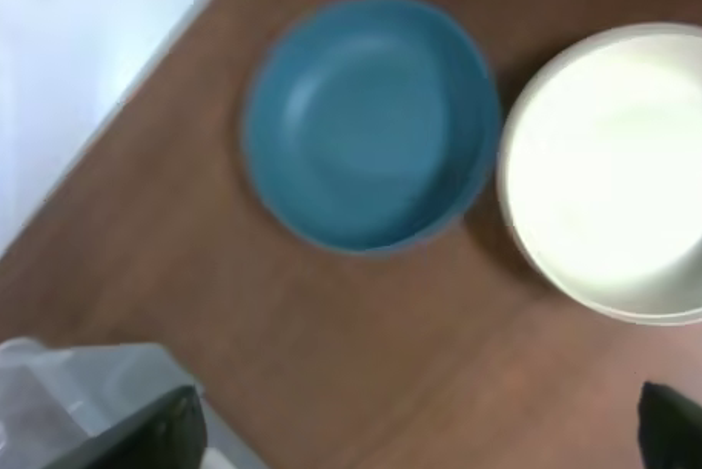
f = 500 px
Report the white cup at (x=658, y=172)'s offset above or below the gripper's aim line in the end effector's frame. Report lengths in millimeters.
49 mm down
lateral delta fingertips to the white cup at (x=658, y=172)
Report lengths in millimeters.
191 mm to the right
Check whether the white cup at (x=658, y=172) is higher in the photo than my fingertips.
Yes
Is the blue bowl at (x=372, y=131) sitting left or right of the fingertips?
Left
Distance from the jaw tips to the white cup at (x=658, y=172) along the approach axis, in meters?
Roughly 0.300 m
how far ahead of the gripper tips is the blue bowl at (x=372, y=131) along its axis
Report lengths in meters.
Roughly 0.360 m
